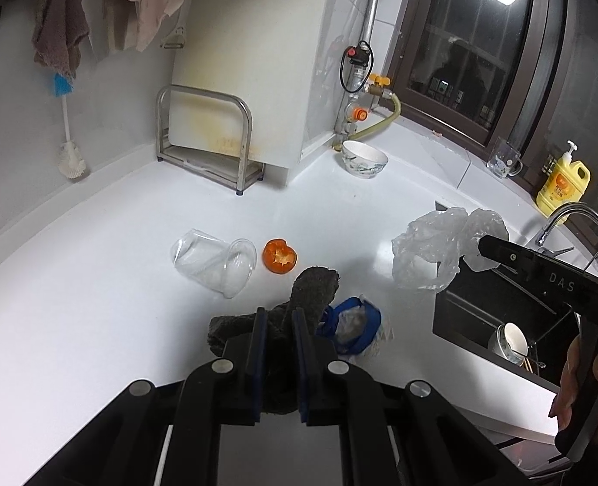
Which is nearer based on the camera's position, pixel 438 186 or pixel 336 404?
pixel 336 404

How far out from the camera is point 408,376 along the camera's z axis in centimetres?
27.4

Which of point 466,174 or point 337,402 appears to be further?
point 466,174

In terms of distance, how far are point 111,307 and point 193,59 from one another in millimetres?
415

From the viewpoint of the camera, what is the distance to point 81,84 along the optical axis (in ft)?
0.799

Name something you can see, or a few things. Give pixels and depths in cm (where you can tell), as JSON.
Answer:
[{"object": "dark rag", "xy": [306, 292]}, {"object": "blue wrapper", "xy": [352, 327]}, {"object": "orange peel", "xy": [280, 256], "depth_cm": 33.4}, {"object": "tipped plastic cup", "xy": [215, 261], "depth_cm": 33.5}, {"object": "white bench", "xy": [84, 287], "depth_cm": 24.7}]

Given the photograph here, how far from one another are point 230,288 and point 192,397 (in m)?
0.256

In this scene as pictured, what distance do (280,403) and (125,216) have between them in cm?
38.1

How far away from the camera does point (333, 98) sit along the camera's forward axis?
0.569 m

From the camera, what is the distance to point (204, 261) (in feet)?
1.083

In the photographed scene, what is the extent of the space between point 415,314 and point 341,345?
0.541ft

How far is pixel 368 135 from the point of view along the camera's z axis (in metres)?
0.700

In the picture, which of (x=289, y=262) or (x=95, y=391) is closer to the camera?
(x=95, y=391)

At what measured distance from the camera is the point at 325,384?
0.073 meters

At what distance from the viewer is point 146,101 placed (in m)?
0.388

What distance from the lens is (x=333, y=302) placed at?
0.330 metres

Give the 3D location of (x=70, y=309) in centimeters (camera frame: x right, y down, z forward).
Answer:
(-26.7, 7.8, 22.0)

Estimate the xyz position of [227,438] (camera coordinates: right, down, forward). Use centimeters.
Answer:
(-6.1, 17.5, 18.6)
